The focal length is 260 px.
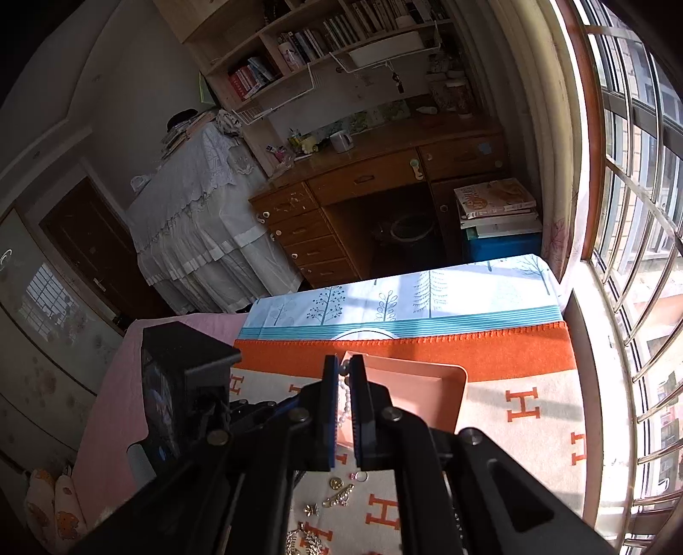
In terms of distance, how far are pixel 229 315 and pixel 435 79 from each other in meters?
1.409

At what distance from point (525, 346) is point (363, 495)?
298 mm

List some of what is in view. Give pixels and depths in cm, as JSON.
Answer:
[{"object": "tray", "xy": [431, 393], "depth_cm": 32.2}]

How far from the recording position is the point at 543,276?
0.345 m

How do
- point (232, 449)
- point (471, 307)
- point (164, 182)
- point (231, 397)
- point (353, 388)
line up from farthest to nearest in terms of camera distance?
1. point (164, 182)
2. point (231, 397)
3. point (471, 307)
4. point (353, 388)
5. point (232, 449)

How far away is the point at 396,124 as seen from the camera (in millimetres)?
1081

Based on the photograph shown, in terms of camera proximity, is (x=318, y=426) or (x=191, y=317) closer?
(x=318, y=426)

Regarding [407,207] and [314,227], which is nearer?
[314,227]

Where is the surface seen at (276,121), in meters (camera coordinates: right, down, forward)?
(-0.396, -1.042, 1.287)

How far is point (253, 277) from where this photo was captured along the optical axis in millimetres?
1503

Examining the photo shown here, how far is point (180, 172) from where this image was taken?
4.053 feet

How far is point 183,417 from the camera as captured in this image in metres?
0.091

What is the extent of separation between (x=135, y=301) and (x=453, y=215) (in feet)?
11.043

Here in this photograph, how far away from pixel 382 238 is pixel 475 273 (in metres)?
0.938

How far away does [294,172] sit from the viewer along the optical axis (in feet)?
3.766

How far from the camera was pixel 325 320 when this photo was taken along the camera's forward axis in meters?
0.508

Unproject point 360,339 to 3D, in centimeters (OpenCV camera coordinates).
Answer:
(3.0, 7.7, 43.9)

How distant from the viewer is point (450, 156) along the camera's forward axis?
80.2 centimetres
